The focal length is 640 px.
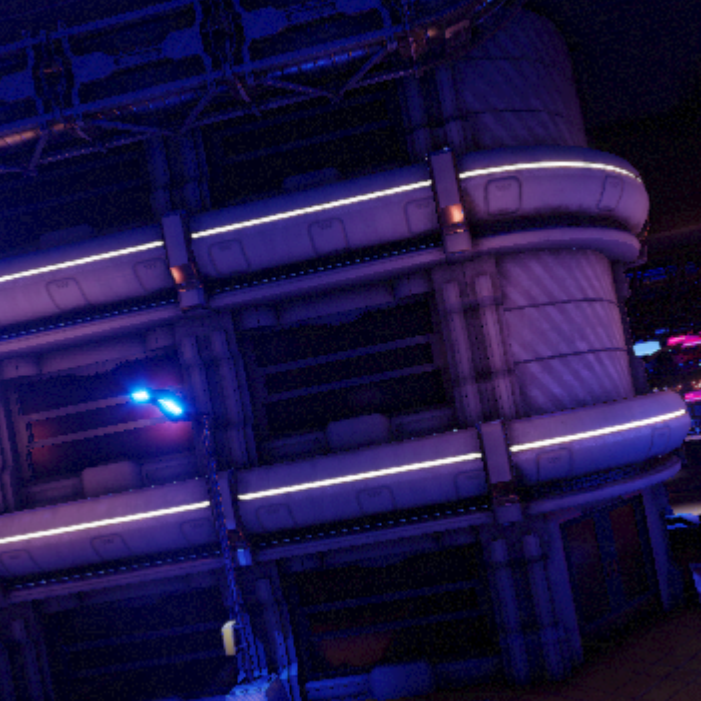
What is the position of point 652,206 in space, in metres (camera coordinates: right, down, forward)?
(9.04, -4.21, 18.73)

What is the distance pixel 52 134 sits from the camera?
10.5m

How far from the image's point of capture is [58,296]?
41.0ft

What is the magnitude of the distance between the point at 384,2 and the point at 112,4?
508 centimetres

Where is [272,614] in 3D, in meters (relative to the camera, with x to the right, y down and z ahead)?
(-1.42, 5.00, 11.76)

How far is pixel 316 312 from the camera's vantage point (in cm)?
1253

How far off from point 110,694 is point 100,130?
10456 mm

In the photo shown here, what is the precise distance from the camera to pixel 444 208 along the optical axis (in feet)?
36.0

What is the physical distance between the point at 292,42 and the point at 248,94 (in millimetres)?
979

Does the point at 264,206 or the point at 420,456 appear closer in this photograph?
the point at 420,456

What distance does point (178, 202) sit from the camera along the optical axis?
42.5 feet

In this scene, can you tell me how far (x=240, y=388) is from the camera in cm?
1249

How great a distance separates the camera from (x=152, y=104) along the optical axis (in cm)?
1008

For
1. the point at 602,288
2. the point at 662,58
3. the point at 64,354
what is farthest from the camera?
the point at 662,58

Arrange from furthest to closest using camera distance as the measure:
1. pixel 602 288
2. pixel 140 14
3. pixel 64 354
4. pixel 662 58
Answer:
pixel 662 58 > pixel 64 354 > pixel 602 288 > pixel 140 14

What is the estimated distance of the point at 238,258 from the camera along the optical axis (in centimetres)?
1186

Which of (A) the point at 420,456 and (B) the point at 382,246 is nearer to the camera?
(A) the point at 420,456

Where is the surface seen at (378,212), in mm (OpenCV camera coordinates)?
(552, -2291, 11295)

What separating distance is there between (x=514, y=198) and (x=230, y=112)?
15.5ft

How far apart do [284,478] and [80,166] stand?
7.67 meters

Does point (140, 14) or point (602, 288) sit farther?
point (602, 288)

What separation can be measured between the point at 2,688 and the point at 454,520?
31.5 feet

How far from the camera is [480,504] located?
10.8 metres
